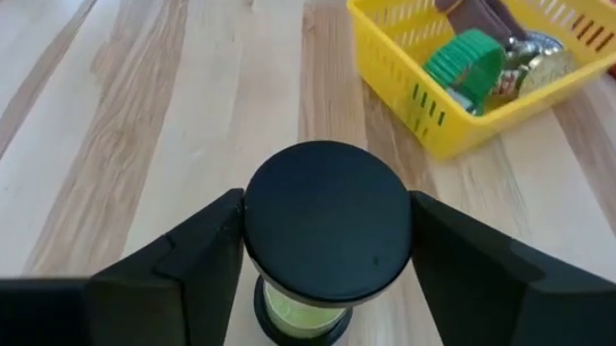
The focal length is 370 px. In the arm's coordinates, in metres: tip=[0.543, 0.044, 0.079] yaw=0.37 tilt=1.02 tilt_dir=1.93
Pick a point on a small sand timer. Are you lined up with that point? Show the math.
Small sand timer: at (325, 235)
Spot straight below the gripper: (326, 205)
Offset right in the picture: about -0.002 m
Offset up in the picture: about -0.014 m
Picture right, in the arm's axes = (cos(yaw), sin(yaw)) = (cos(0.37), sin(0.37)) = (0.932, 0.362)
Picture up, in the arm's axes = (-sin(yaw), cos(yaw)) = (-0.362, 0.932)
Move = offset right * picture right + offset up * picture up = -0.002 * (0.932, 0.362) + (-0.014) * (-0.362, 0.932) = (0.003, -0.014) m
Target = tip + move = (0.543, 0.044) + (0.003, -0.014) = (0.546, 0.030) m
Length of the move = sqrt(0.003^2 + (-0.014)^2) = 0.014 m
Lined up (within 0.02 m)? 0.014 < 0.02, so yes
